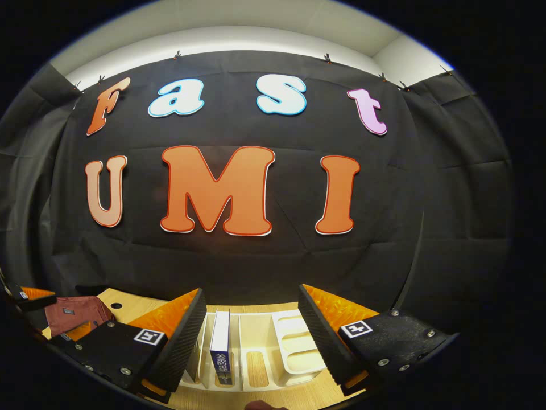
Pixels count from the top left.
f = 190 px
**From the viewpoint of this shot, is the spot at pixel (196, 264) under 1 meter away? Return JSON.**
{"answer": true}

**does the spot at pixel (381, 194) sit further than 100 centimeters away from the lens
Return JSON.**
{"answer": false}

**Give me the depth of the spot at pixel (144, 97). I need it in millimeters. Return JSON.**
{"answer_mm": 506}

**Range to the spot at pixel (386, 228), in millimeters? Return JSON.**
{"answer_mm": 774}

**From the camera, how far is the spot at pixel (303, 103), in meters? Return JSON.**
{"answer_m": 0.659}

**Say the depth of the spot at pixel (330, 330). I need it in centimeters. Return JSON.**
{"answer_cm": 7.4}

